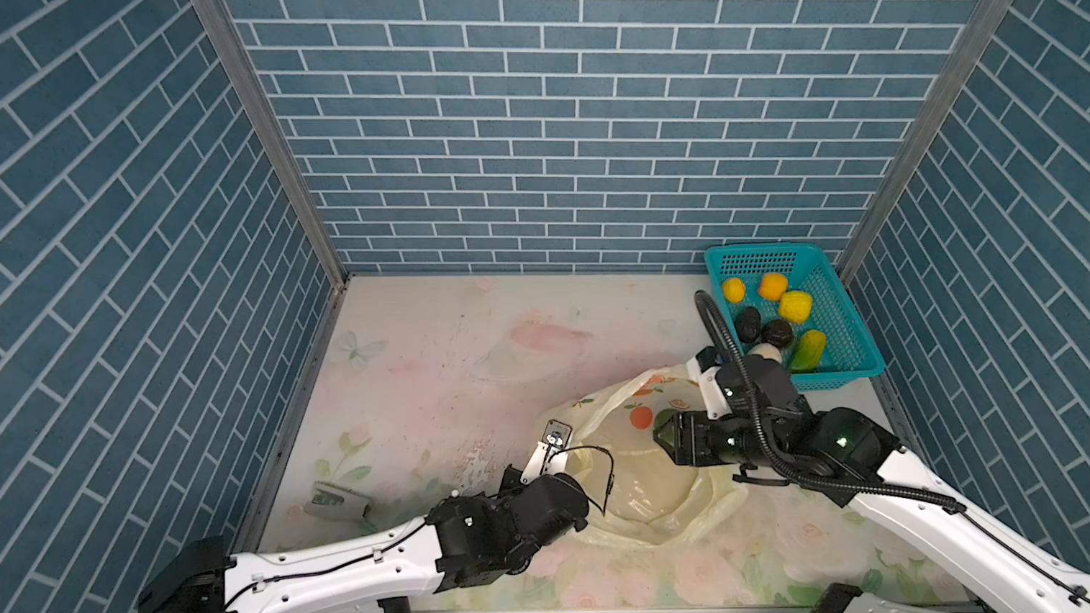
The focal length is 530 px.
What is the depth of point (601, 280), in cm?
124.5
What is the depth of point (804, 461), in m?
0.506
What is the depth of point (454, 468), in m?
0.939
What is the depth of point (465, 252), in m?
1.232
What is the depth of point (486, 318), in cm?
116.5
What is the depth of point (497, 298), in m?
1.203
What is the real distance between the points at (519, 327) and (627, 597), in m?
0.566
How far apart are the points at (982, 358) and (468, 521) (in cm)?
83.7
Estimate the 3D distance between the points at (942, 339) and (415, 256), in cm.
108.9
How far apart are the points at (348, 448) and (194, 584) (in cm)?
49.4
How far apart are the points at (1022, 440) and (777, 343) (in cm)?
40.1
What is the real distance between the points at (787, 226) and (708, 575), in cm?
75.1
